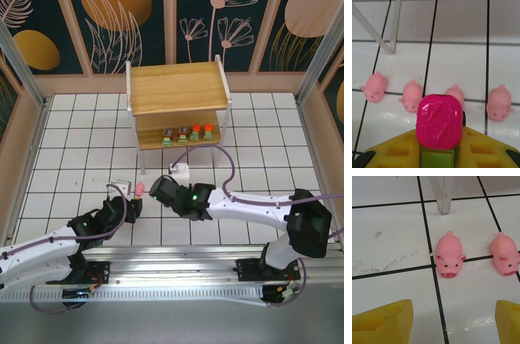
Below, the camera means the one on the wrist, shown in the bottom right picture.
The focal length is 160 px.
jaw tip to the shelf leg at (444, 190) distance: 140 millimeters
